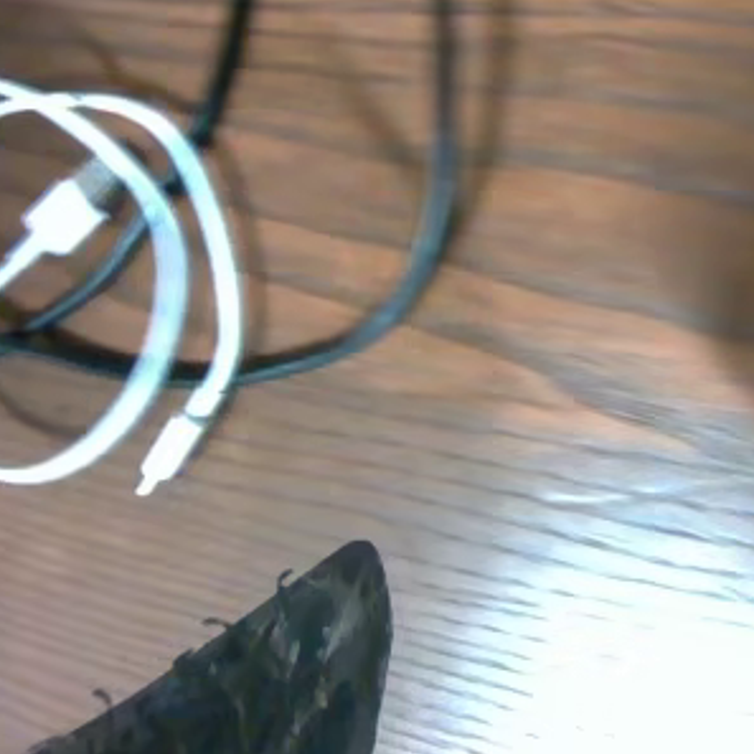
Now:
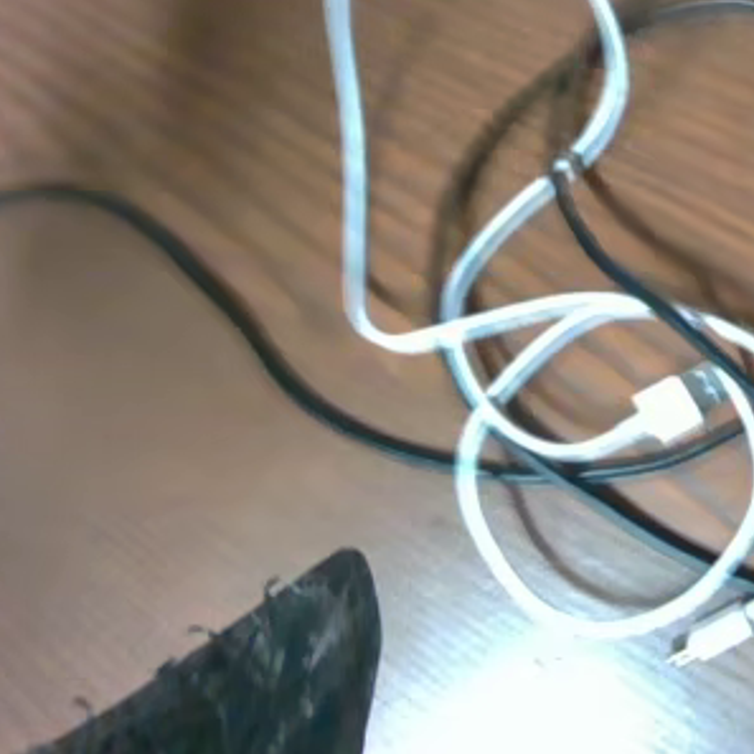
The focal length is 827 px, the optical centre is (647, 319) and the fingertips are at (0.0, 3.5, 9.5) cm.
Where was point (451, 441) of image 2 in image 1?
out of view
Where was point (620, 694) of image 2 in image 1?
[117, 541]
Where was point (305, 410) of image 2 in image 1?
out of view
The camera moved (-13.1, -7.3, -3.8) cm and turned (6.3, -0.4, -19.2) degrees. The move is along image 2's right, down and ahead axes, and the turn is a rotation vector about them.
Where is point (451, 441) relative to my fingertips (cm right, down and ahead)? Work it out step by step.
Same point in image 1: out of view, so can't triangulate
Estimated depth ≈ 25.8 cm
Right of the camera = (x - centre x) × depth / focal length = (451 - 647) × 25.8 / 827 = -6.1 cm
Down from the camera = (y - centre y) × depth / focal length = (441 - 319) × 25.8 / 827 = 3.8 cm
From the fingertips = (right, down, depth) - fingertips = (-6.1, 3.8, 25.8) - (0.0, 3.5, 9.5) = (-6.1, 0.3, 16.3) cm
Is that point where the fingertips would close? no
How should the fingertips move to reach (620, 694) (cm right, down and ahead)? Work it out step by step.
Same point in image 1: (117, 541)
Lens distortion: small
Corrected for the turn = (117, 541) rotated by (-6.3, 0.4, 19.2) degrees = (53, 446)
Shift in x = 53 - 620 = -567 px
Pixels from centre = 53 - 647 = -594 px
Depth = (focal length × move right - pixels from centre × move ahead) / shift = (827 × (-13.1) - (-594) × (-3.8)) / (-567) = (-10833.7 - 2257.2) / (-567) = -13090.9 / (-567) = 23.1 cm
Right of the camera = (x - centre x) × depth / focal length = (620 - 647) × 23.1 / 827 = -0.8 cm
Down from the camera = (y - centre y) × depth / focal length = (694 - 319) × 23.1 / 827 = 10.5 cm
From the fingertips = (right, down, depth) - fingertips = (-0.8, 10.5, 23.1) - (0.0, 3.5, 9.5) = (-0.8, 7.0, 13.6) cm
Is that point where the fingertips would close? no
